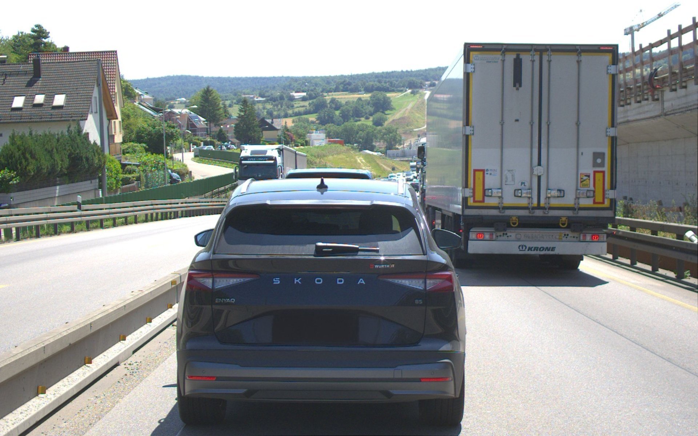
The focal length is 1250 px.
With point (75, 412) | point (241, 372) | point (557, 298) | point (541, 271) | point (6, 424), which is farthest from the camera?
point (541, 271)

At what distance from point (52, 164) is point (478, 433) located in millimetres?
62830

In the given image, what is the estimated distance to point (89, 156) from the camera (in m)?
75.7

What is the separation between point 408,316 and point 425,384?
40 centimetres

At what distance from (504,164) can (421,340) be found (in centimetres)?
1383

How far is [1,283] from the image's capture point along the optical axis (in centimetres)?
2012

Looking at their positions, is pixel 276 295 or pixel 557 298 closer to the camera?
pixel 276 295

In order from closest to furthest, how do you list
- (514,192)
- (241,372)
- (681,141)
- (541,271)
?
(241,372) < (514,192) < (541,271) < (681,141)

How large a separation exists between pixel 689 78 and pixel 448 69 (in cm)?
1540

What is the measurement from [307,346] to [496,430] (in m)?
1.73

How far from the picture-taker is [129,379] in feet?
33.4

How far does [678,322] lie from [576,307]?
1.97 metres

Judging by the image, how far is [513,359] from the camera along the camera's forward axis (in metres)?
11.5

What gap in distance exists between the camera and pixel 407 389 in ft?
22.7

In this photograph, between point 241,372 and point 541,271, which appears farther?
point 541,271

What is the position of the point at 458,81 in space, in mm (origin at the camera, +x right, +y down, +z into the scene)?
(2297, -2696, 25636)

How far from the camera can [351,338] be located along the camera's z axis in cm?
699

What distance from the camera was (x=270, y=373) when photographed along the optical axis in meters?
7.04

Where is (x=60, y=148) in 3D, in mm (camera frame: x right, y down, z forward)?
(-16179, -3654, 70391)

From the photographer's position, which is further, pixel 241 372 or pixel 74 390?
pixel 74 390

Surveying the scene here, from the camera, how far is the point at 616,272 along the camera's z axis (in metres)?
23.1

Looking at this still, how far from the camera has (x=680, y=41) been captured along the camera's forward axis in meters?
34.0

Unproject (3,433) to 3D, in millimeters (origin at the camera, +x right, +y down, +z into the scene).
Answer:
(-2025, 1287, 7341)
